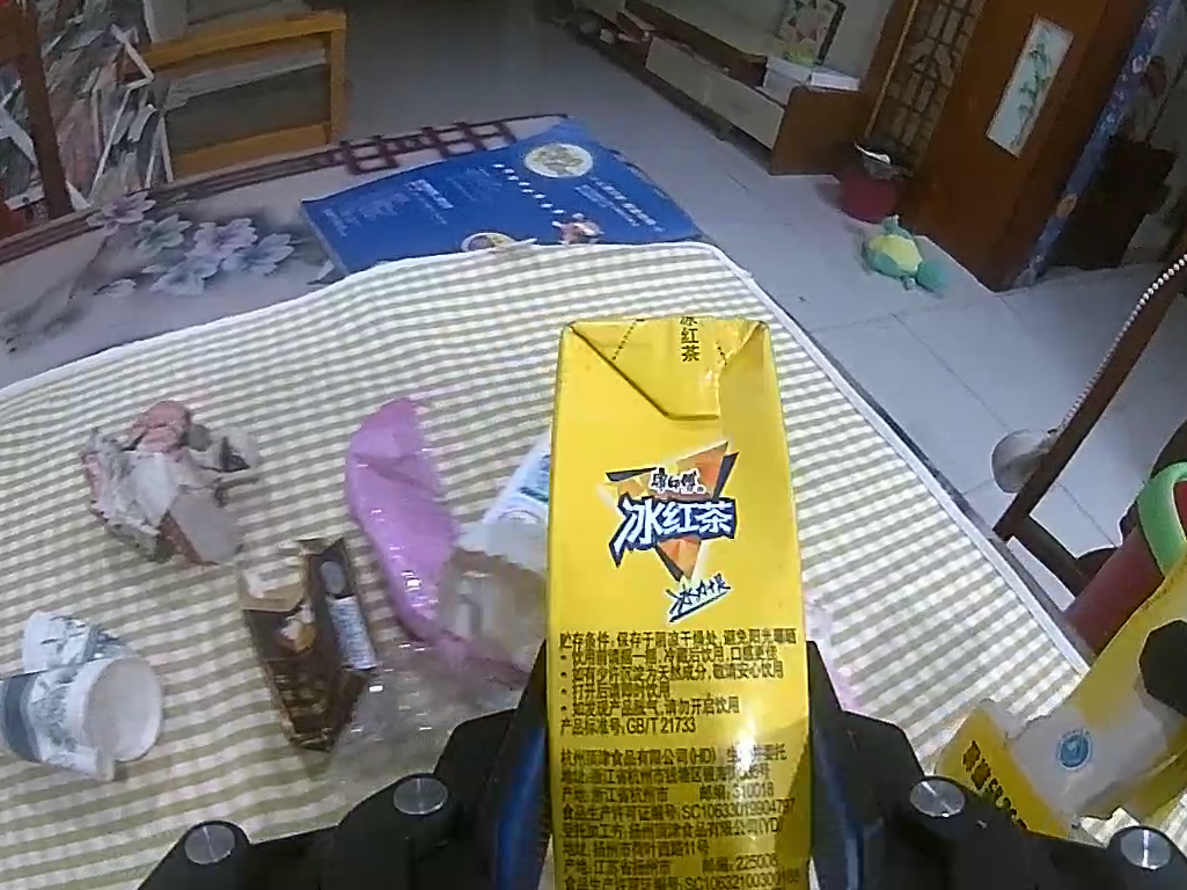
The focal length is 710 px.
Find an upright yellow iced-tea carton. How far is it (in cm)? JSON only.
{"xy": [680, 694], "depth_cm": 9.6}
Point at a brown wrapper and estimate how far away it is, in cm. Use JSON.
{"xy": [309, 648], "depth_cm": 24.2}
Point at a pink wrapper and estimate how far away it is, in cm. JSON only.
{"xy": [408, 520], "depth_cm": 24.4}
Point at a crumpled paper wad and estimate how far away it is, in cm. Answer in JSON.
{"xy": [159, 491], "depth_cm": 23.8}
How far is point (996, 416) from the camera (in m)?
1.758
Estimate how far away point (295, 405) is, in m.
0.336
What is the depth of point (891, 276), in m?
2.112
